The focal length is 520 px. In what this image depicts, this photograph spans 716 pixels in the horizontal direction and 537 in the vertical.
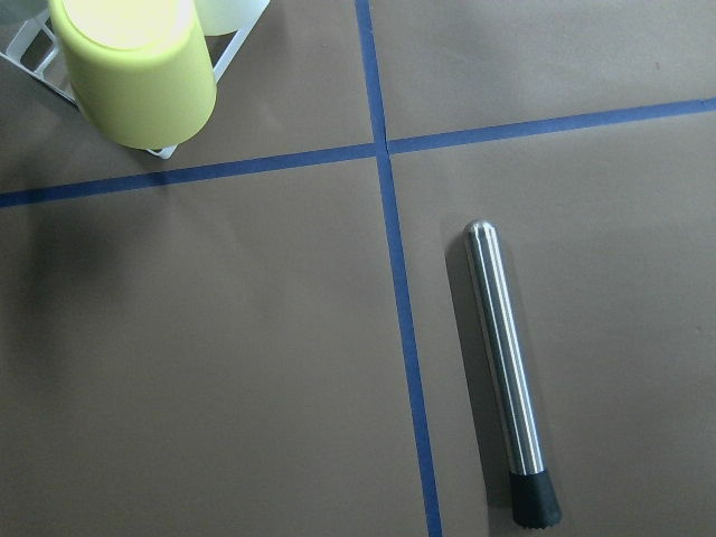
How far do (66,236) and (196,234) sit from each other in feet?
0.30

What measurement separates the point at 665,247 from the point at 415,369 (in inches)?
7.80

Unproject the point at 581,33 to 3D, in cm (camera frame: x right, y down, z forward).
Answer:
(16.0, -17.1, 37.3)

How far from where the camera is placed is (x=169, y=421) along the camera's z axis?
1.192 ft

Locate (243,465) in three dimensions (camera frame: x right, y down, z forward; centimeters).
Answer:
(-8.0, 13.6, 36.3)

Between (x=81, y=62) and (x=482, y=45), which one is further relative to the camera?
(x=482, y=45)

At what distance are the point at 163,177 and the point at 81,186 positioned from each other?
0.06m

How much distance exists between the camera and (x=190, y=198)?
1.205 feet

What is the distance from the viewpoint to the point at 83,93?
0.24 m

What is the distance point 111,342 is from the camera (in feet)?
1.19

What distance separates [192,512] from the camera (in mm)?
362

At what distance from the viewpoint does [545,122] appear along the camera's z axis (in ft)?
1.22

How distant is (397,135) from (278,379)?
0.19m

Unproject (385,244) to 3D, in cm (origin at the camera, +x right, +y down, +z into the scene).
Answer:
(1.9, -1.9, 36.8)

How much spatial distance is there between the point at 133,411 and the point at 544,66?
1.244ft

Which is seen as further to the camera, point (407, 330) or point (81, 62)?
point (407, 330)

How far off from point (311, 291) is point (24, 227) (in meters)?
0.21

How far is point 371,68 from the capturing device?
14.60 inches

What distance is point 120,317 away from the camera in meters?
0.36

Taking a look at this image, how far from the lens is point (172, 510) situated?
362mm

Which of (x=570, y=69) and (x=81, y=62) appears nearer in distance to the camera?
(x=81, y=62)
